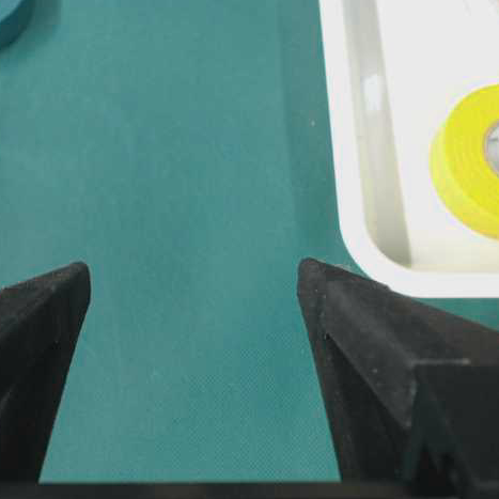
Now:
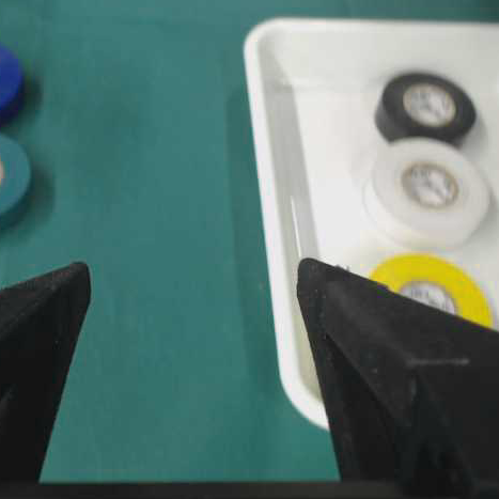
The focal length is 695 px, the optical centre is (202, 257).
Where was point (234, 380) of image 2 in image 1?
[279, 234]
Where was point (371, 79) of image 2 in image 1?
out of view
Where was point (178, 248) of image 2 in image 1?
[213, 73]
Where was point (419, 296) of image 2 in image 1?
out of view
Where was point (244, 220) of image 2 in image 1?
[294, 40]
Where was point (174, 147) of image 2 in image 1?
out of view
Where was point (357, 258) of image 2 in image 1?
[434, 88]
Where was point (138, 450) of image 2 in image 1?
[163, 313]
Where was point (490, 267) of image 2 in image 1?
out of view
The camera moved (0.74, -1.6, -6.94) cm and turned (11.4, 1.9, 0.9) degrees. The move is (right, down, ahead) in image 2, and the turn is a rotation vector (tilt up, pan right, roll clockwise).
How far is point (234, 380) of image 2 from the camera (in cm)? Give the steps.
In image 1: (279, 234)
Lens distortion: small
With the camera's turn undone = (279, 234) rotated by (-11.4, -1.9, -0.9) degrees = (257, 372)
Parallax in x = 257 - 234 = 23 px
Pixels from centre = 257 - 202 = 55 px
Depth = (focal length * move right - pixels from centre * move ahead) / parallax = (695 * 0.74 - 55 * (-6.94)) / 23 = (514.3 - (-381.7)) / 23 = 896 / 23 = 39.0 cm
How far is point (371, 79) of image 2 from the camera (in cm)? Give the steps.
In image 1: out of view, so can't triangulate
Depth ~ 50.8 cm
